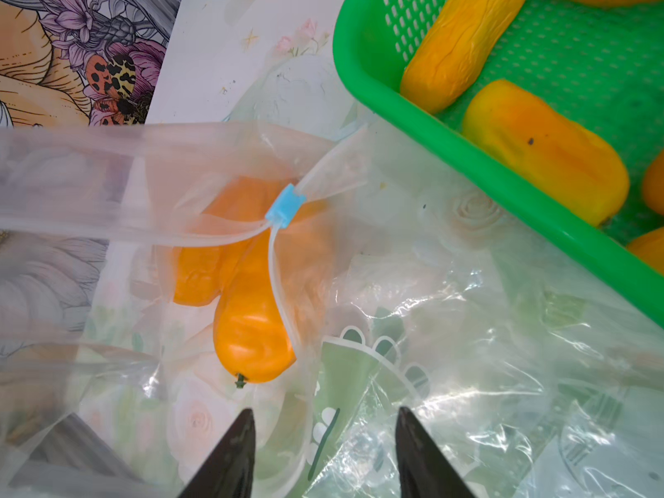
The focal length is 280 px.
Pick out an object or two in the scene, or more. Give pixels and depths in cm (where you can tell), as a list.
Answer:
- clear zip-top bag (62,172)
- blue zipper slider (286,206)
- orange mango (252,328): 17.3 cm

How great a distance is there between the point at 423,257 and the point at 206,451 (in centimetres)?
30.4

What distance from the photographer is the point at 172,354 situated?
1.139ft

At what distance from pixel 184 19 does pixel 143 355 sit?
20.17 inches

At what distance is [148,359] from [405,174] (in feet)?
1.273

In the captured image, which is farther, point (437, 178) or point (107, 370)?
point (107, 370)

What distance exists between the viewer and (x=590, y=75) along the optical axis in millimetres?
228

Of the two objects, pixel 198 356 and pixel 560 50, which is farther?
pixel 198 356

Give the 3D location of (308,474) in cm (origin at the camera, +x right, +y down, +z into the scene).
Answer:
(-2.3, 19.5, 25.0)

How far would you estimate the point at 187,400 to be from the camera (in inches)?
12.72

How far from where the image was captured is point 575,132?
185mm

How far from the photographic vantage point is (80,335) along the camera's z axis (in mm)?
453

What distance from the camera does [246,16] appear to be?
1.366ft

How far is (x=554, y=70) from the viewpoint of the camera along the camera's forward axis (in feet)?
0.783

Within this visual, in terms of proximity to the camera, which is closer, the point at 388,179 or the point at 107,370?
the point at 388,179

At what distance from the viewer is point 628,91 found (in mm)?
217

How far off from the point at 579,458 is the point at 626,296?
0.131 metres

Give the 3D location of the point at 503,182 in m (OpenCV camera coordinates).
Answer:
(0.089, -0.032, 0.149)
